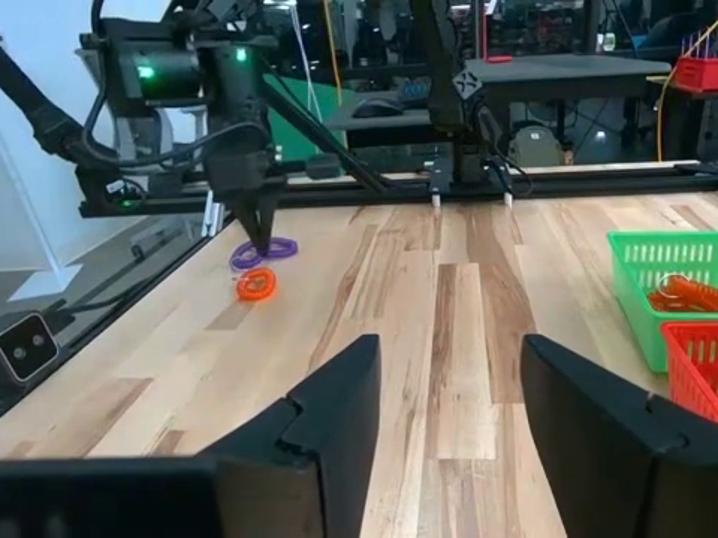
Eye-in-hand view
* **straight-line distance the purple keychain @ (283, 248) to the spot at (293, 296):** 12 centimeters.
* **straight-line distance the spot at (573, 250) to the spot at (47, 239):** 259 centimeters.
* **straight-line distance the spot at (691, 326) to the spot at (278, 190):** 37 centimeters.
